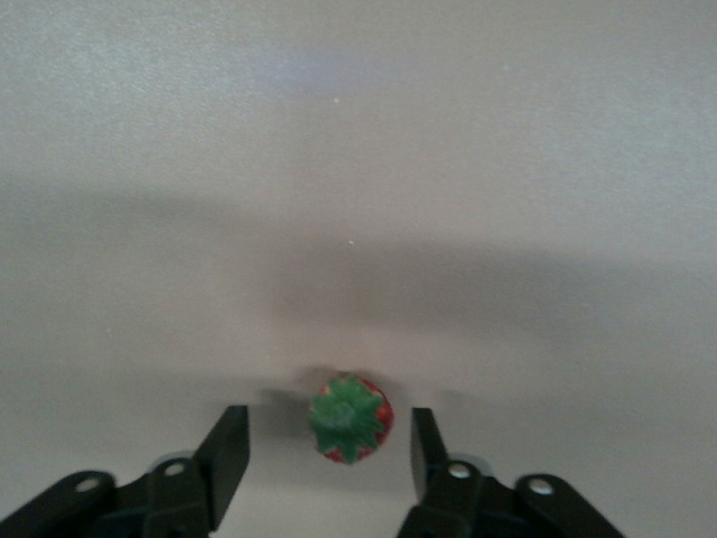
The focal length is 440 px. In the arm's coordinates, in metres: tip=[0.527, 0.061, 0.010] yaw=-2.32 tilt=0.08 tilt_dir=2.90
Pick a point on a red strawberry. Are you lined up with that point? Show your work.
Red strawberry: at (350, 414)
Spot straight below the gripper: (332, 428)
Gap right in the image ~ 0.007 m
Gap up in the image ~ 0.008 m
Image right, in the arm's axes = (cos(yaw), sin(yaw)) = (cos(-2.32), sin(-2.32)) = (-0.681, -0.732)
Image up, in the arm's axes = (-sin(yaw), cos(yaw)) = (0.732, -0.681)
Move = gap right * image right + gap up * image up = 0.007 * (-0.681, -0.732) + 0.008 * (0.732, -0.681) = (0.001, -0.011) m
Target = tip + move = (0.527, 0.061) + (0.001, -0.011) = (0.528, 0.050) m
Length of the move = sqrt(0.001**2 + (-0.011)**2) = 0.011 m
Lined up (within 0.02 m)? 0.011 < 0.02, so yes
